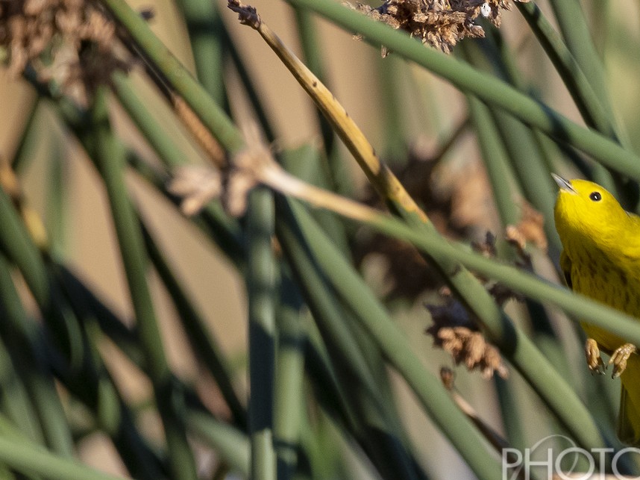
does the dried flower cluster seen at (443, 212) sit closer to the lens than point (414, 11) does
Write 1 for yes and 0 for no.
0
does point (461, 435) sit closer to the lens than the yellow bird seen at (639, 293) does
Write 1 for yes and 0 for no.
1
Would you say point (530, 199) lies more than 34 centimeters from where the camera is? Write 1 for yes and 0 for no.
1
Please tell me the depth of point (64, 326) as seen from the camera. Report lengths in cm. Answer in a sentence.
The camera sees point (64, 326) at a depth of 47.8 centimeters.
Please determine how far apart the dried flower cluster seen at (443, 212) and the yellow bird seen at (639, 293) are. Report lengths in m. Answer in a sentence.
Going straight from the dried flower cluster seen at (443, 212) to the yellow bird seen at (639, 293) covers 0.102 meters.
